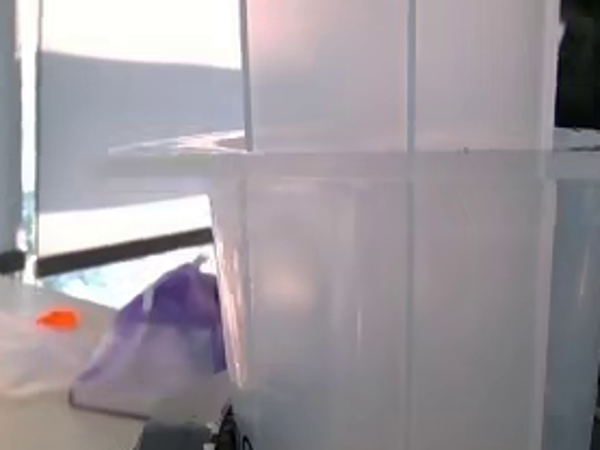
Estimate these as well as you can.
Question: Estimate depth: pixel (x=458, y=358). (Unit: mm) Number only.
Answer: 72

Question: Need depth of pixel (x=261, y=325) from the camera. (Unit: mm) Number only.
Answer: 78

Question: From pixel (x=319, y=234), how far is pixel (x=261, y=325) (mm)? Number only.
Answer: 11

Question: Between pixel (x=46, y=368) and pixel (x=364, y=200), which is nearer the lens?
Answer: pixel (x=364, y=200)

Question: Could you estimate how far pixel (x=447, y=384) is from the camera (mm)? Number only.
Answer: 72

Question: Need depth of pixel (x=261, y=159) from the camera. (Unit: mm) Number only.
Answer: 75

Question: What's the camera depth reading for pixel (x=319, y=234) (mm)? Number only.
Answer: 73

